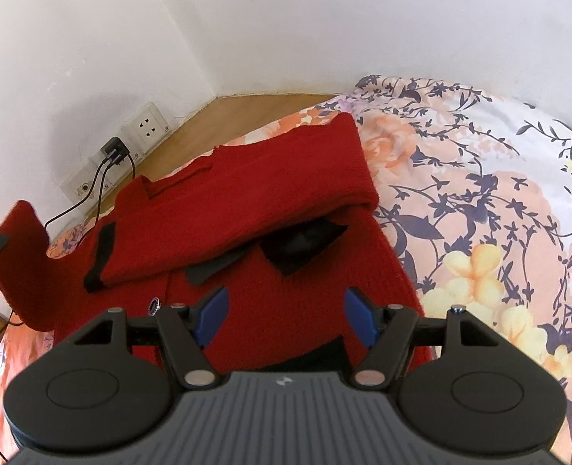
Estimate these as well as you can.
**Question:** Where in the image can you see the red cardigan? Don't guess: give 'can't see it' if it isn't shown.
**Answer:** x=271, y=230

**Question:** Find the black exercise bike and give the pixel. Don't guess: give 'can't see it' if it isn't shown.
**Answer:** can't see it

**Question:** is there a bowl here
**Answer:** no

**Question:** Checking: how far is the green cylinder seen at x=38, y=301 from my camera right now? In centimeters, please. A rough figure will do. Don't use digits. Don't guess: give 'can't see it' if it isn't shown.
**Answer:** can't see it

